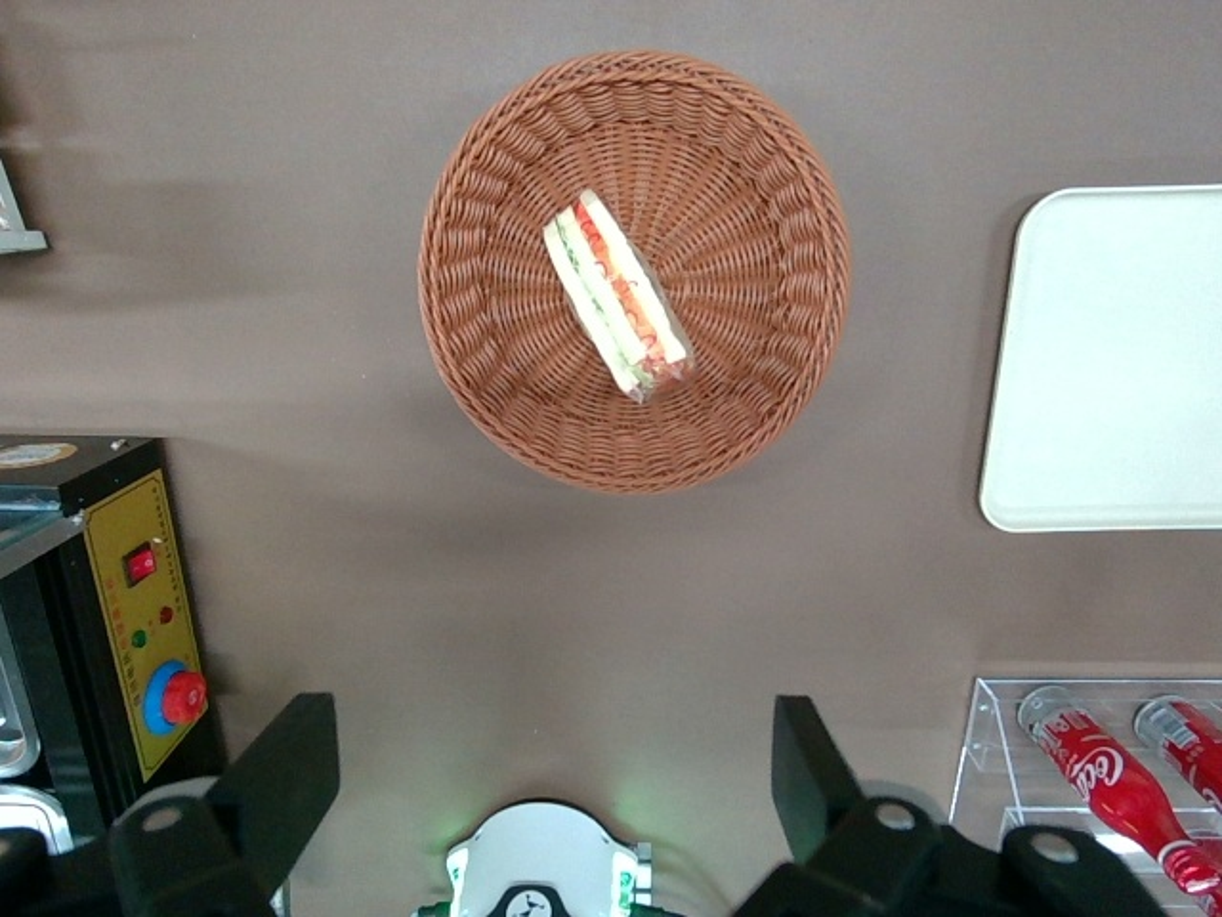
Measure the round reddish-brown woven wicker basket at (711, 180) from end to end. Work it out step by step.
Actual span ≈ 28.8 cm
Opposite edges: (633, 54), (633, 491)
Apparent span = 491 − 54 = 437 px
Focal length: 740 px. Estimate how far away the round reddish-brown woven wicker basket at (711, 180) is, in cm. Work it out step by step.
Distance from the camera = focal length × actual span / apparent span = 740 × 28.8 / 437 = 48.8 cm
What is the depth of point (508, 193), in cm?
52.2
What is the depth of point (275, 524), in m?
0.622
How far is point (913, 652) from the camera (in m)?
0.653
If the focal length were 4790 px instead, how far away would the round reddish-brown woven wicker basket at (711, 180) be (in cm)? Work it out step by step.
Distance from the camera = focal length × actual span / apparent span = 4790 × 28.8 / 437 = 315.7 cm
